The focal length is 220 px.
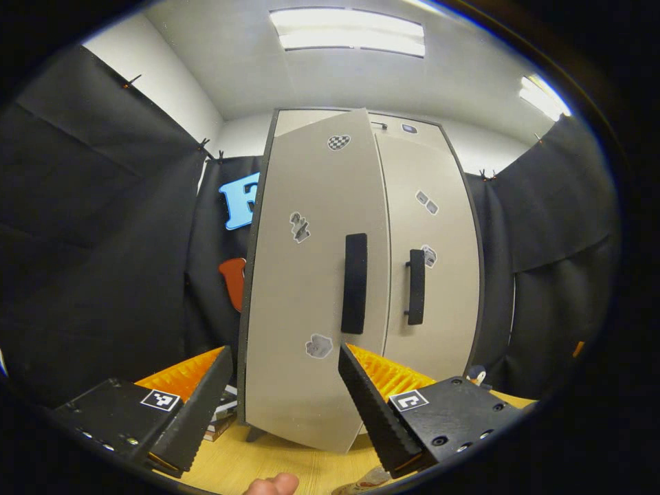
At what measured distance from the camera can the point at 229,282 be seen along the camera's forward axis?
3.309 feet

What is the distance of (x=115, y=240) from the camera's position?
52.7 cm

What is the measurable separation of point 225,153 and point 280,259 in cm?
134.3

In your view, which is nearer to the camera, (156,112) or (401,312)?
(401,312)

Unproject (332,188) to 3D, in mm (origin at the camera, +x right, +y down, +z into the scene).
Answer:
(7, -126, 411)

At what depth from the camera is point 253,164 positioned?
4.046 feet

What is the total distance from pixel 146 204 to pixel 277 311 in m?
0.818

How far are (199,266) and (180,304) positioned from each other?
0.823 feet

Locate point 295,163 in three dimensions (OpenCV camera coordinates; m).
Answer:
(-0.071, -0.210, 0.458)

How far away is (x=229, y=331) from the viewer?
0.968 meters

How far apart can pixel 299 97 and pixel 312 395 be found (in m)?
2.464

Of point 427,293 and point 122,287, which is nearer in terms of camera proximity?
point 427,293

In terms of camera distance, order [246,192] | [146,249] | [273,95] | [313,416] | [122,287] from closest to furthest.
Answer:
[313,416]
[122,287]
[146,249]
[246,192]
[273,95]

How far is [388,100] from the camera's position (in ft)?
5.744

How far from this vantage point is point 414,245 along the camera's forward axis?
15.20 inches

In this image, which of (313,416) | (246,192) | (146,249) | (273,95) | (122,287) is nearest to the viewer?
(313,416)

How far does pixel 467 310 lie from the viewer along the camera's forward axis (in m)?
0.394

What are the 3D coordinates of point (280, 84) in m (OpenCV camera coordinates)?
(-0.374, -1.754, 1.517)

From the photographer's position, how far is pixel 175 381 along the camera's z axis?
0.071 meters

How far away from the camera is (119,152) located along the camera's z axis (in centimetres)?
46.9

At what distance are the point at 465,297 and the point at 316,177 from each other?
0.423m

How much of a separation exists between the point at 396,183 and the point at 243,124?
2212mm
